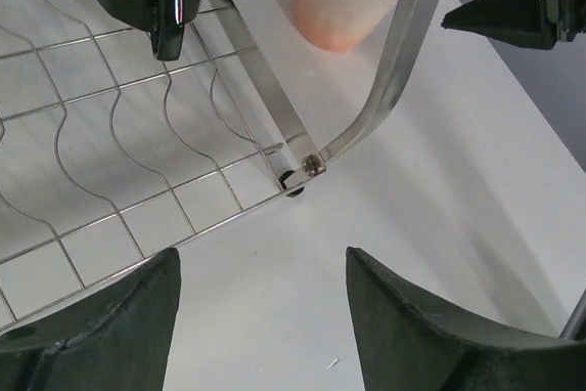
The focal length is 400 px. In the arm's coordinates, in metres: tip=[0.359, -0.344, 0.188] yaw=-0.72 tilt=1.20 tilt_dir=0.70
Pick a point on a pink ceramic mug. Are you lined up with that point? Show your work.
Pink ceramic mug: pixel (341, 3)
Spot straight below the gripper: (182, 295)
Gap right in the picture ≈ 0.114 m
Gap up in the picture ≈ 0.251 m
Picture right, in the arm's axes = (cos(yaw), sin(yaw)) = (cos(-0.72), sin(-0.72)) = (0.752, -0.659)
Picture up, in the arm's axes = (-sin(yaw), cos(yaw)) = (0.659, 0.752)
Move = gap right * picture right + gap up * picture up = 0.114 * (0.752, -0.659) + 0.251 * (0.659, 0.752) = (0.251, 0.114) m
New position = tip + move = (0.359, -0.344) + (0.251, 0.114) = (0.610, -0.230) m
Distance to move = sqrt(0.251^2 + 0.114^2) = 0.276 m
Lined up (within 0.02 m)? 0.276 >= 0.02, so no
